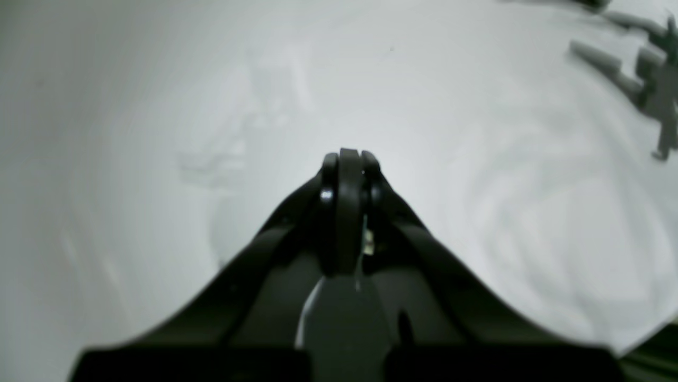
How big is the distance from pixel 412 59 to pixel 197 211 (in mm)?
236

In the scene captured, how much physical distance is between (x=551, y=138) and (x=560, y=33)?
101 millimetres

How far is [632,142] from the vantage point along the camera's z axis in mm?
225

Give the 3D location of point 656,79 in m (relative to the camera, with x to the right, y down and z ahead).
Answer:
(0.260, -0.095, 0.234)

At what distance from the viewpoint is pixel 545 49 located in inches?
9.74

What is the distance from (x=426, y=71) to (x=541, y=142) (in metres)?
0.112

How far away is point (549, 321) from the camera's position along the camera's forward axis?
0.217 meters

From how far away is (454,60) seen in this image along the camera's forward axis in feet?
0.829

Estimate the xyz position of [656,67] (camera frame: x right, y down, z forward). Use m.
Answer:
(0.263, -0.107, 0.236)

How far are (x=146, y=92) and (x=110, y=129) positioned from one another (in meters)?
0.052

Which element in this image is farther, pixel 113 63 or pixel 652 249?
pixel 113 63

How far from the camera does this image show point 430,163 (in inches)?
9.50

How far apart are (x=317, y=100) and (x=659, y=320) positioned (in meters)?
0.317

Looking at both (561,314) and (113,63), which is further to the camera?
(113,63)

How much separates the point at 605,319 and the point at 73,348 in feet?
1.486

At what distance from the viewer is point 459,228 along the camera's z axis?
233 millimetres

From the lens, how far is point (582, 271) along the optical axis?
21.6cm

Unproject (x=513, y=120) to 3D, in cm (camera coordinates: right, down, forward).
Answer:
(14.0, -6.1, 23.7)

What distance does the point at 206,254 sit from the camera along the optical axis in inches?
10.00

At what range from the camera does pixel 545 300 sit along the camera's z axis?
0.716 feet
